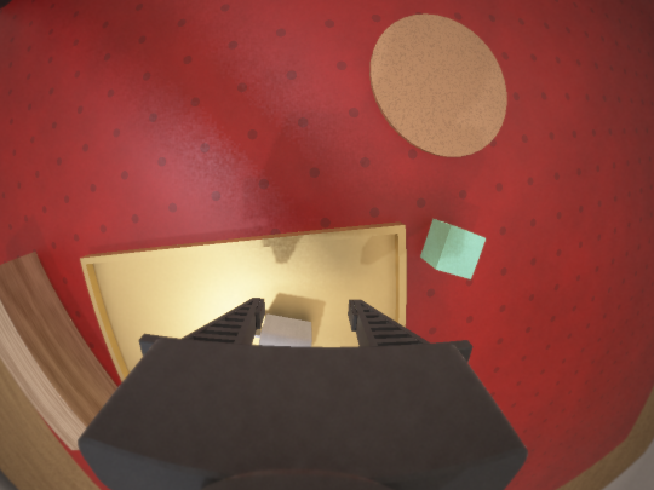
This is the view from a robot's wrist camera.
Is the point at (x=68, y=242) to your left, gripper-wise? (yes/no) Yes.
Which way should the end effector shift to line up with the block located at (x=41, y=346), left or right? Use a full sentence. With respect to the fingers, the block located at (x=41, y=346) is located on the left.
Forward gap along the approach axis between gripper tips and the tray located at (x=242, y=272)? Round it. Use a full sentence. The approach depth from the fingertips to the tray located at (x=242, y=272) is about 3 centimeters.
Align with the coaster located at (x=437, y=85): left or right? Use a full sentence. The side of the gripper that the coaster located at (x=437, y=85) is on is the right.
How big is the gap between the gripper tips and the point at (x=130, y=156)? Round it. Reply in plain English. Straight-line range from the fingertips to the point at (x=130, y=156): 15 centimeters.
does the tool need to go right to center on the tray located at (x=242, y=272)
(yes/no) No.
